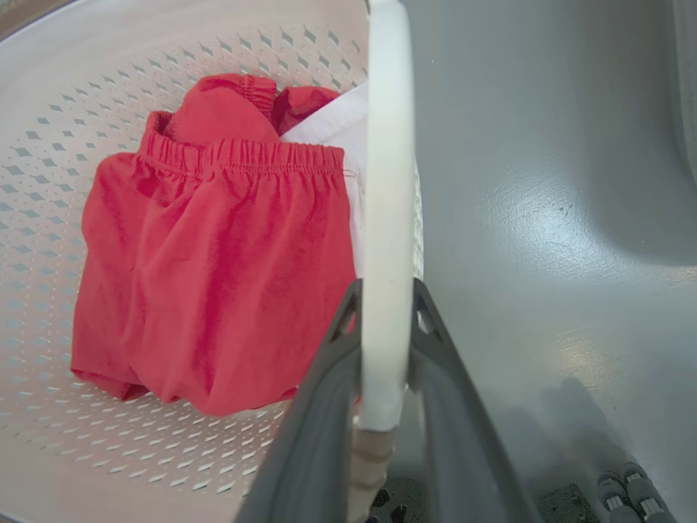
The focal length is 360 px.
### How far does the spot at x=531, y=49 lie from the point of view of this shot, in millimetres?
294 millimetres

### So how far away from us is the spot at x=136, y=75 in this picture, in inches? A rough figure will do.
8 inches

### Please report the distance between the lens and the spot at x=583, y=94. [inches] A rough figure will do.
11 inches

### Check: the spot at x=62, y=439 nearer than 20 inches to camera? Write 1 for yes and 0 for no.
1

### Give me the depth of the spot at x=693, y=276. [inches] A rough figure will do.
10 inches

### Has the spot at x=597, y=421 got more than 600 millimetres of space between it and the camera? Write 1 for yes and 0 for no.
0

